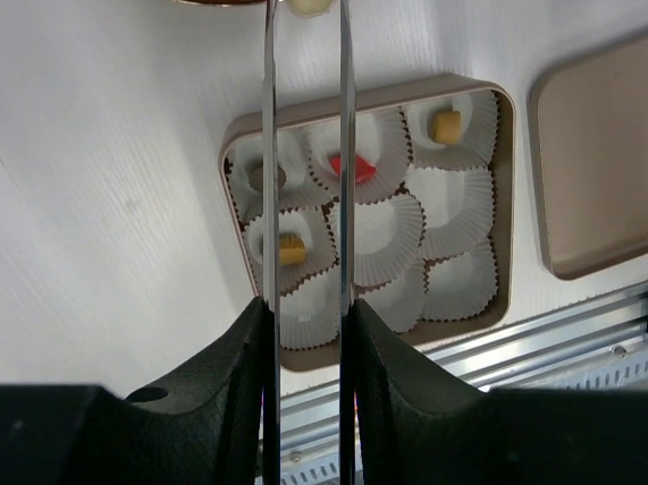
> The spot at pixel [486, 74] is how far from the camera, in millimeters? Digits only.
319
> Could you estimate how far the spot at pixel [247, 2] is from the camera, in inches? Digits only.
10.1
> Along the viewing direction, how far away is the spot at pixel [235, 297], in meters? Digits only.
0.363
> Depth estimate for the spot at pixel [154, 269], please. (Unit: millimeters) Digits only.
342
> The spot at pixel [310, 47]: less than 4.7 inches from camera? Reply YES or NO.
NO
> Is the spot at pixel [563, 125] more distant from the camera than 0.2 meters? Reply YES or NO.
YES
